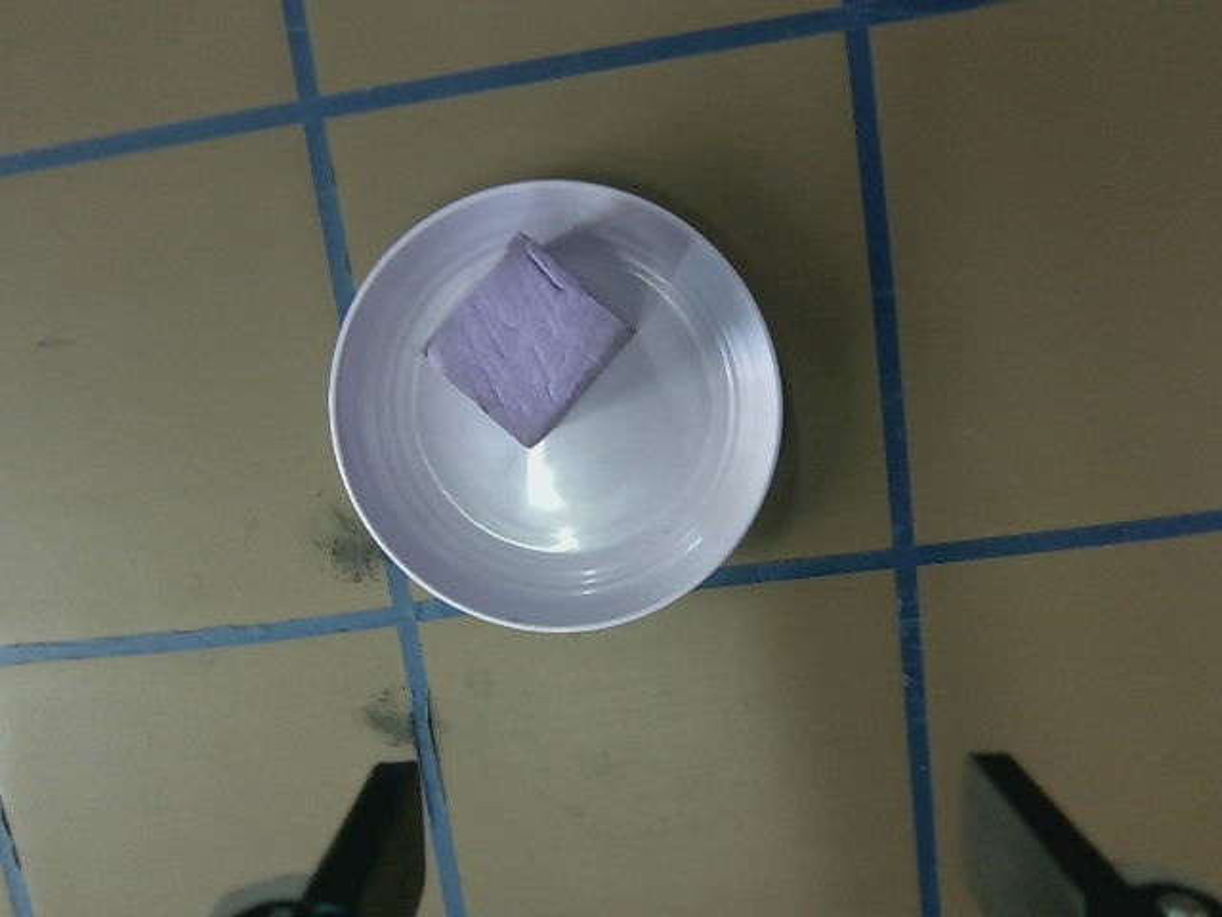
Operator: A case fits the plate near (583,530) snugly. Would there be room to spare if the rough purple block near (531,339) were put in it instead?
Robot: yes
Operator: Is the rough purple block near (531,339) less likely than the plate near (583,530) to fit entirely within the robot hand?
Robot: no
